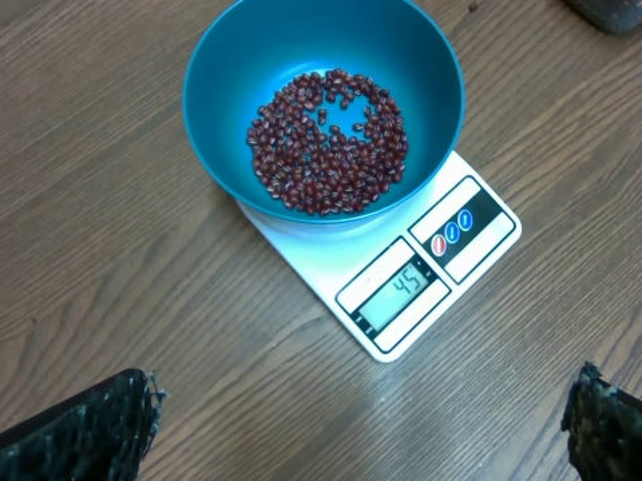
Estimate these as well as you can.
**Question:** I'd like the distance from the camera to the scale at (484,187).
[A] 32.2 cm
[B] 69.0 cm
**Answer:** A

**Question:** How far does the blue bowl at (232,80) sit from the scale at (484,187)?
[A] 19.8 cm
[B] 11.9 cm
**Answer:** A

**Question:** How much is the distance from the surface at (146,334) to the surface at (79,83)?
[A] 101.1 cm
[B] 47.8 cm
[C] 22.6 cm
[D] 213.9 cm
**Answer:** C

